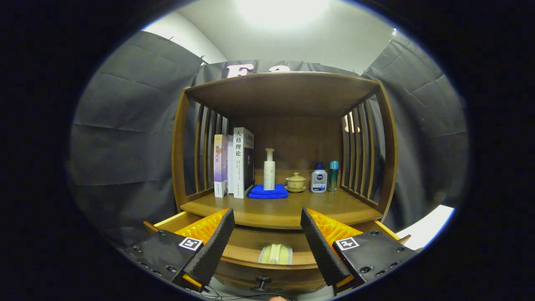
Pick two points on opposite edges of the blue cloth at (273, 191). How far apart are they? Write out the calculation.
True size: about 12.5 cm
Edges: (250, 192), (287, 191)
Size in pixels = sqrt((287 - 250)^2 + (192 - 191)^2) = 37 px
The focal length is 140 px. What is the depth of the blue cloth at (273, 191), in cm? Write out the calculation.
Distance from the camera = focal length * true size / size in pixels = 140 * 12.5 / 37 = 47.3 cm
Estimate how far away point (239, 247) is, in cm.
27.7
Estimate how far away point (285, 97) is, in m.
0.40
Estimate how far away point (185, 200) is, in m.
0.32
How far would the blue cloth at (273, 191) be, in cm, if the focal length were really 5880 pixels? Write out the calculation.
Distance from the camera = focal length * true size / size in pixels = 5880 * 12.5 / 37 = 1986.5 cm
